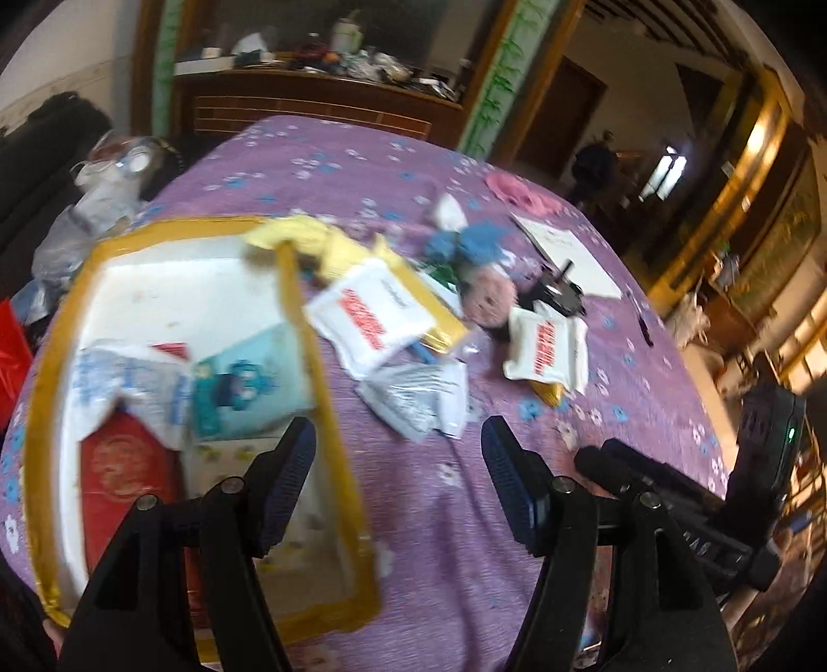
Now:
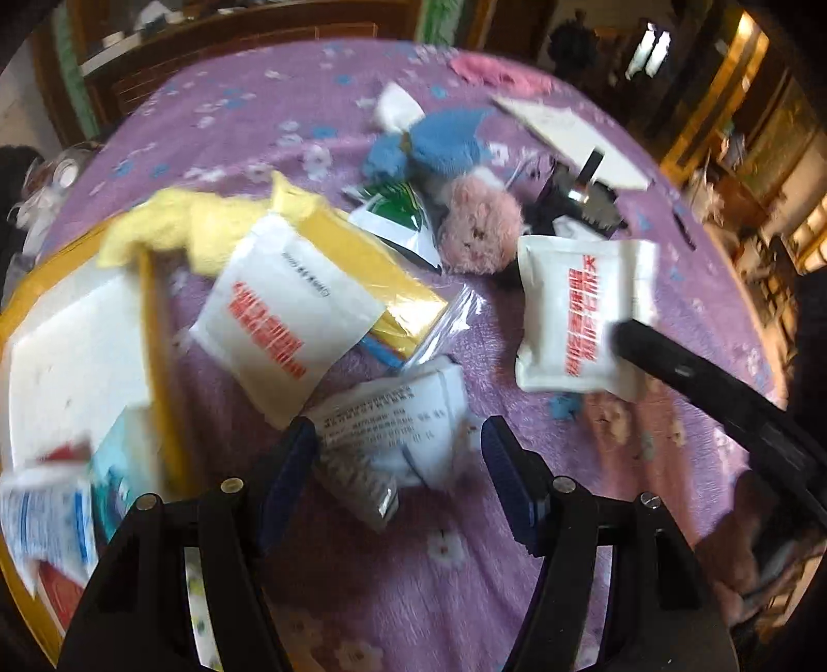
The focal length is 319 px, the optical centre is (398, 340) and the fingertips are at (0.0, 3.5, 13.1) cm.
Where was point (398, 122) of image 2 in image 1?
[448, 223]
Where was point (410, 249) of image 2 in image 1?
[447, 302]
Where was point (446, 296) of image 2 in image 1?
[468, 327]
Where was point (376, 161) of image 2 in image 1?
[436, 246]
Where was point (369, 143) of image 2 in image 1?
[429, 233]
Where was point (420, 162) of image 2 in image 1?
[461, 253]
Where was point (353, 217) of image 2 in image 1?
[420, 274]
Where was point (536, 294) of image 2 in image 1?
[519, 337]
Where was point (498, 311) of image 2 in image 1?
[492, 349]
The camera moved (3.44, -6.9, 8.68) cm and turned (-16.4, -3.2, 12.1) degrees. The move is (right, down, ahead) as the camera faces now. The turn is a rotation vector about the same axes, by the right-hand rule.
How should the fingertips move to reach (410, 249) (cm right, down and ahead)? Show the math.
Match in image 1: (447, 302)
Lens distortion: small
Corrected for the turn = (447, 302) rotated by (16.4, 3.2, -12.1) degrees = (450, 190)
Parallax in y = 190 - 249 = -59 px
Pixels from centre = 190 - 340 = -150 px
Depth = (focal length × move down - pixels from centre × move ahead) / parallax = (319 × (-6.9) - (-150) × 8.68) / (-59) = (-2201.1 - (-1302)) / (-59) = -899.1 / (-59) = 15.2 cm
Right of the camera = (x - centre x) × depth / focal length = (410 - 398) × 15.2 / 319 = 0.6 cm
Down from the camera = (y - centre y) × depth / focal length = (249 - 340) × 15.2 / 319 = -4.3 cm
Offset = (right, down, depth) - fingertips = (0.6, -4.3, 15.2) - (0.0, 3.5, 13.1) = (0.6, -7.8, 2.1) cm
Between the fingers? no
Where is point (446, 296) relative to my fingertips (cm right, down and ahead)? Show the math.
Match in image 1: (468, 327)
Lens distortion: small
Corrected for the turn = (468, 327) rotated by (16.4, 3.2, -12.1) degrees = (477, 214)
Parallax in y = 214 - 296 = -82 px
Pixels from centre = 214 - 340 = -126 px
Depth = (focal length × move down - pixels from centre × move ahead) / parallax = (319 × (-6.9) - (-126) × 8.68) / (-82) = (-2201.1 - (-1093.68)) / (-82) = -1107.42 / (-82) = 13.5 cm
Right of the camera = (x - centre x) × depth / focal length = (446 - 398) × 13.5 / 319 = 2.0 cm
Down from the camera = (y - centre y) × depth / focal length = (296 - 340) × 13.5 / 319 = -1.9 cm
Offset = (right, down, depth) - fingertips = (2.0, -1.9, 13.5) - (0.0, 3.5, 13.1) = (2.0, -5.4, 0.4) cm
Between the fingers? no
